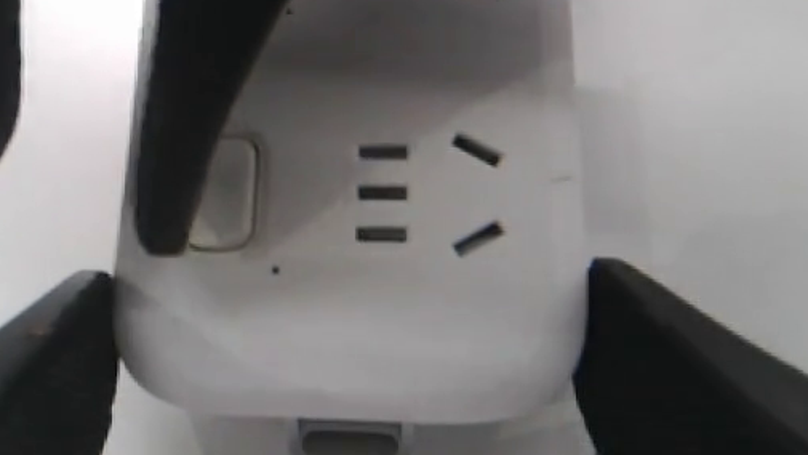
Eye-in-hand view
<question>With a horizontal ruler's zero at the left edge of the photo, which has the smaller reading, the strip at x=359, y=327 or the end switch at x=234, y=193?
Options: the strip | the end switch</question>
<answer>the end switch</answer>
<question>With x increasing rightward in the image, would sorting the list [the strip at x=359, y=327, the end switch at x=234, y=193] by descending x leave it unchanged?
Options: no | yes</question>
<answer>yes</answer>
